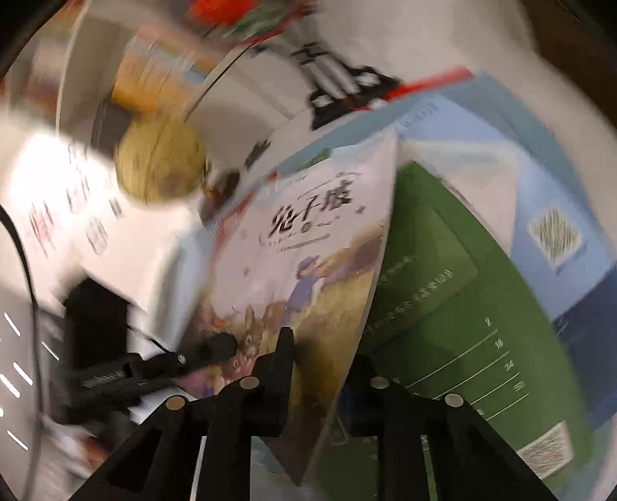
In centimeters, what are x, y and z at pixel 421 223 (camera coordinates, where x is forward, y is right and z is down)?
(13.3, 6.7, -1.7)

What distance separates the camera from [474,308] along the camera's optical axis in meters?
0.099

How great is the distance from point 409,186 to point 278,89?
0.384m

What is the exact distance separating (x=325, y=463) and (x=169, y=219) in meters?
0.991

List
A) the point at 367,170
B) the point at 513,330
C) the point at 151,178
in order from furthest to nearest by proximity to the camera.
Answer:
the point at 151,178 > the point at 367,170 > the point at 513,330

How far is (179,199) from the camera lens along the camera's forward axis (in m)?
0.428

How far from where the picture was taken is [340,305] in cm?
11.5

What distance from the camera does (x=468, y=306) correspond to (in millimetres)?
101

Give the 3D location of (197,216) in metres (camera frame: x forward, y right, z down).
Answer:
(0.585, -0.286, -0.092)

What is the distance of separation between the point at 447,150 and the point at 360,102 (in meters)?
0.199

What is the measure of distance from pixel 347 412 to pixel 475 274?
3.65 inches

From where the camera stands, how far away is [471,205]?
122 mm

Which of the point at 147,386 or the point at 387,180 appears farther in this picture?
the point at 387,180

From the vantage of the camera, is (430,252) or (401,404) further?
(430,252)

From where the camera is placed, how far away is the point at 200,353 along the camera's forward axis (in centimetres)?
14.1

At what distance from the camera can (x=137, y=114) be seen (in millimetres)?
434

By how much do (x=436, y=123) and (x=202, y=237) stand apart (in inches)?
17.57

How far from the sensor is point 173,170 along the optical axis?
35.8 centimetres

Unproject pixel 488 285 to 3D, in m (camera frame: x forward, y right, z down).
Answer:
(0.099, 0.092, 0.016)

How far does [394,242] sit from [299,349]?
0.264ft

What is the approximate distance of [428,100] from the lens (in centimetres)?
22.2

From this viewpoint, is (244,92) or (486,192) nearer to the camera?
(486,192)

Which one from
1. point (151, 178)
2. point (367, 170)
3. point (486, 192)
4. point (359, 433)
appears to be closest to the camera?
point (359, 433)
